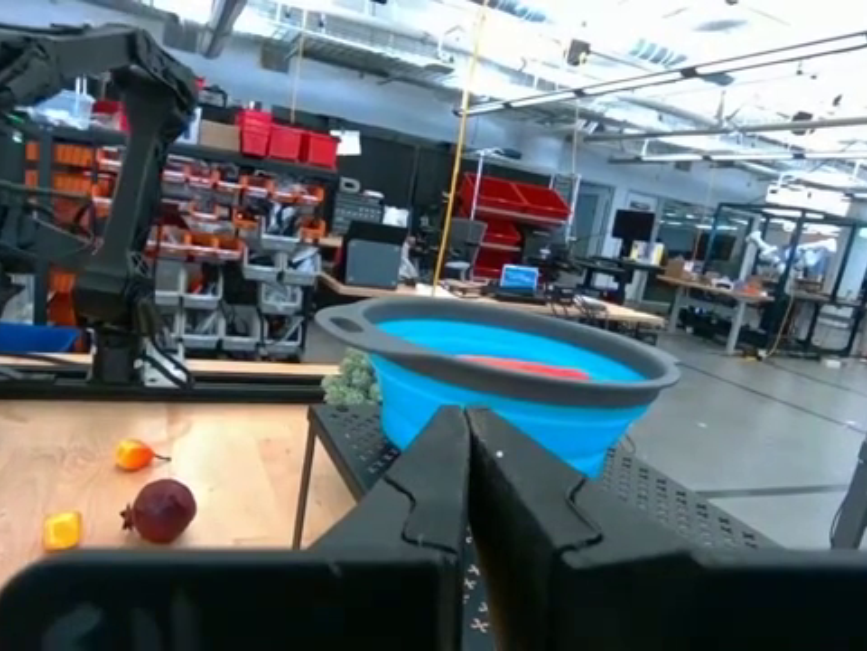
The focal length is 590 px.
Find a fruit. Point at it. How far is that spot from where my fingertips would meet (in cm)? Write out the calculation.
Where the fingertips would meet: at (461, 431), depth ≈ 10.9 cm
Fruit: at (161, 512), depth ≈ 45.1 cm
Forward = object depth - fingertip depth = 45.1 - 10.9 = 34.2 cm
Right of the fingertips ≈ -19.8 cm
Down from the fingertips ≈ 12.2 cm
Distance = sqrt(forward^2 + right^2 + down^2) = sqrt(34.2^2 + (-19.8)^2 + 12.2^2) = 41.4 cm
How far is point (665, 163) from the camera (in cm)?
591.6
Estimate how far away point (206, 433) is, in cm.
67.5
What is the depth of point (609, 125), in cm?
578.4
